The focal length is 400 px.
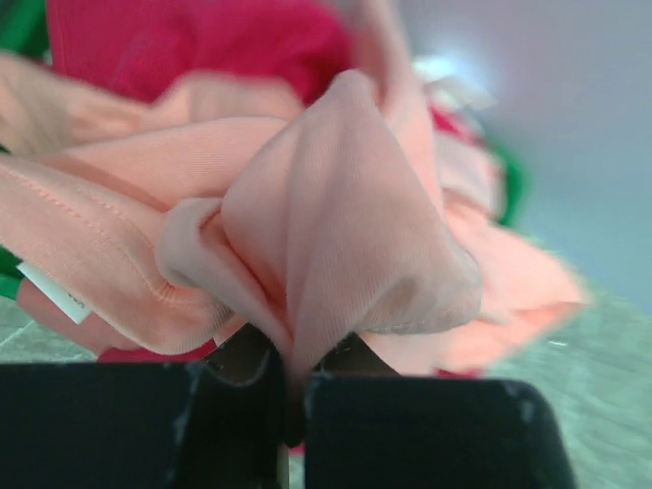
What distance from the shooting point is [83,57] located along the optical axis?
0.203 m

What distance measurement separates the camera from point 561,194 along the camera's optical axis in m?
0.354

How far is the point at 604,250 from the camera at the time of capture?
0.403 meters

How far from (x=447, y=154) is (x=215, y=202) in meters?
0.154

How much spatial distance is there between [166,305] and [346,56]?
16.0cm

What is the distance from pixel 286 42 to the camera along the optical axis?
20.7 centimetres

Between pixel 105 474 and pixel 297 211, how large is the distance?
9.1cm

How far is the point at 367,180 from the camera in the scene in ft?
0.379

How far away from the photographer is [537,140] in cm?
30.7

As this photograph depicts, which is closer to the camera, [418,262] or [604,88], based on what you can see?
[418,262]

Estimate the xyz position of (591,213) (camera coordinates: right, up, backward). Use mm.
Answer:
(243, 31, -359)

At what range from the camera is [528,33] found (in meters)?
0.229

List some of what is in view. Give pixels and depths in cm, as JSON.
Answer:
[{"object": "salmon t-shirt", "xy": [336, 223], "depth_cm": 10.9}]

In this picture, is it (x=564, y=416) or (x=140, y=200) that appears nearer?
(x=140, y=200)

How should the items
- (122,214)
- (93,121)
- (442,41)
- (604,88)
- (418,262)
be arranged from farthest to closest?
1. (442,41)
2. (604,88)
3. (93,121)
4. (122,214)
5. (418,262)

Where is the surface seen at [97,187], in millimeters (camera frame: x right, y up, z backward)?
(-83, 22, -145)

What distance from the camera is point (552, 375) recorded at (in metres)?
0.443

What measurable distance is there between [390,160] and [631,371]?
0.546 m
